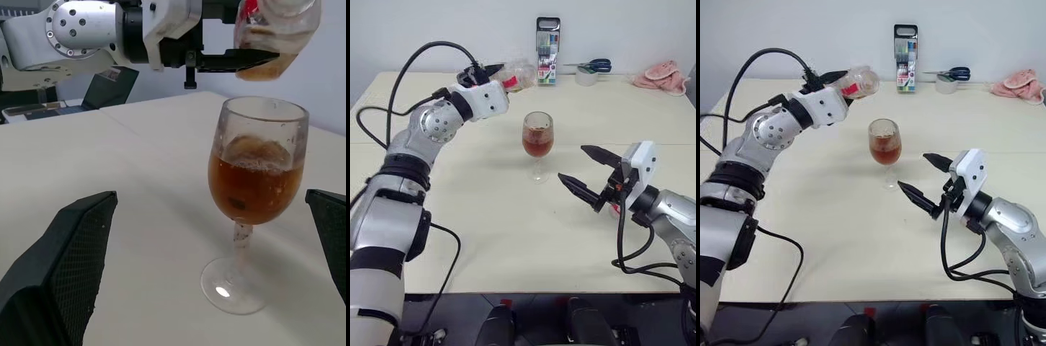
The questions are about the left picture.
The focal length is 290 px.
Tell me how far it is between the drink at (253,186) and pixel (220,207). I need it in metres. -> 0.042 m
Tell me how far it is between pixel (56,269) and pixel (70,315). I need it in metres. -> 0.013 m
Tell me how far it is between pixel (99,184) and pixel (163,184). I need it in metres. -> 0.096 m
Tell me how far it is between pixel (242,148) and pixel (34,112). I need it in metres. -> 1.144 m
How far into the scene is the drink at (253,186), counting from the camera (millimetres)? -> 204 mm
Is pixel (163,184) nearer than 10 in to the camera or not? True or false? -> False
